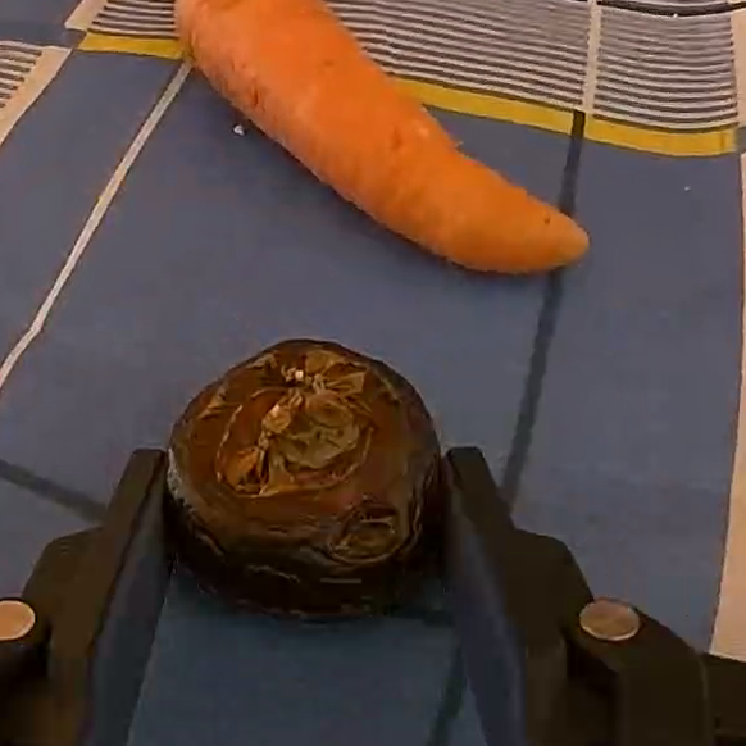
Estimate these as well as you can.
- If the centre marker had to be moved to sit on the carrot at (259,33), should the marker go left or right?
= left
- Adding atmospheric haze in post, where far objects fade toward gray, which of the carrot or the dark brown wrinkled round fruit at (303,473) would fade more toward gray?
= the carrot
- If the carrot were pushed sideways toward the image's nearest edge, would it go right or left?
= left
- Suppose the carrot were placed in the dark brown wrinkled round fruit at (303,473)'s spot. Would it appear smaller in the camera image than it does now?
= no
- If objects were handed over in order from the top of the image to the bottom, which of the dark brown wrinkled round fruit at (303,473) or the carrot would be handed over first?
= the carrot
